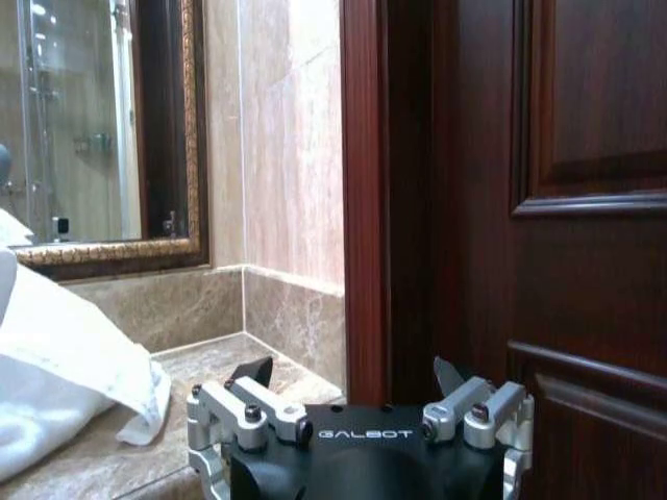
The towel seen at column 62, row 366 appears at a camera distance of 0.409 m.
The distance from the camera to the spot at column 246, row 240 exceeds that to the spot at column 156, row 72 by 0.117 m.
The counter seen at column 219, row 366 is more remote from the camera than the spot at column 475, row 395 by 0.494 m.
